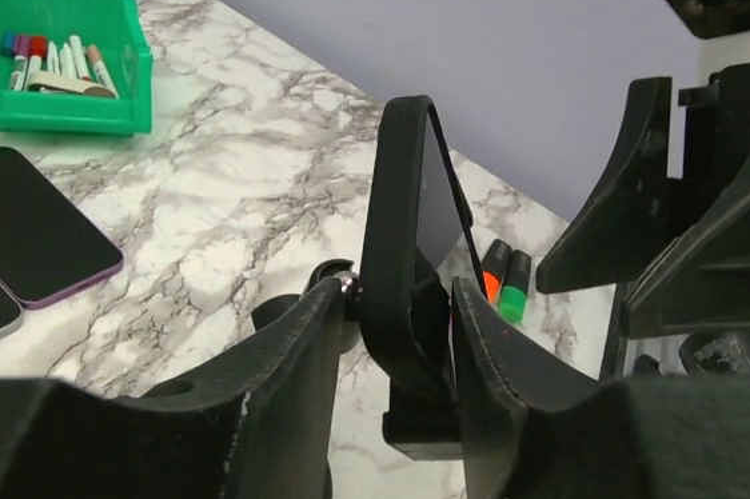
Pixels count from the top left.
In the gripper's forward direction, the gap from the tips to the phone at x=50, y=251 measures 13.5 centimeters.
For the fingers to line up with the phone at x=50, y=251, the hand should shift 25.0 centimeters left.
